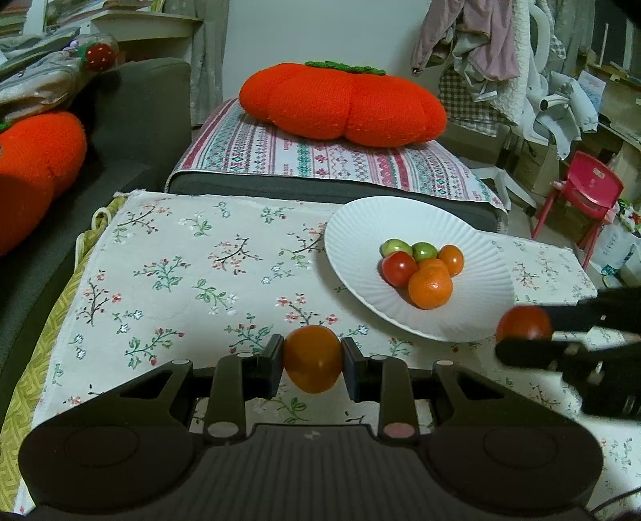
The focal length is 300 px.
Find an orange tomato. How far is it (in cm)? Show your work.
Location: (313, 358)
Edge pixels: (312, 325), (312, 394)
Size in the image = 394 - 325 = 69 px
True size: about 3.5 cm
Depth = focal length * true size / size in the image = 300 * 3.5 / 69 = 15.2 cm
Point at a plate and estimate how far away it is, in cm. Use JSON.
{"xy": [472, 321], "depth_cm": 25.5}
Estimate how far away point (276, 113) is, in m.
0.391
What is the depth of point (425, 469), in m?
0.047
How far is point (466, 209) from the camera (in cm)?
44.7
